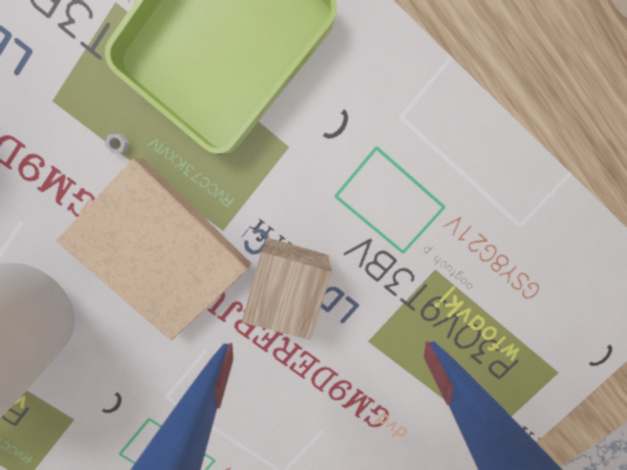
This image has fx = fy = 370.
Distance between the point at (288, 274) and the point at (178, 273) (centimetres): 6.5 cm
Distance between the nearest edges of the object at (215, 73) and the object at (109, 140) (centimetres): 2.6 cm
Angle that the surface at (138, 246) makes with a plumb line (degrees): 90 deg
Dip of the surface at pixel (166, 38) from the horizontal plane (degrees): 0 deg
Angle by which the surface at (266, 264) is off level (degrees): 0 deg
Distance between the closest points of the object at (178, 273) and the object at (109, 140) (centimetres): 0.8 cm
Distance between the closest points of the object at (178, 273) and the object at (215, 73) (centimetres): 2.9 cm
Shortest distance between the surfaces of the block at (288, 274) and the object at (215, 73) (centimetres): 5.3 cm
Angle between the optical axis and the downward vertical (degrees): 13 deg
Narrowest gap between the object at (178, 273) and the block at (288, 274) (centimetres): 0.5 cm
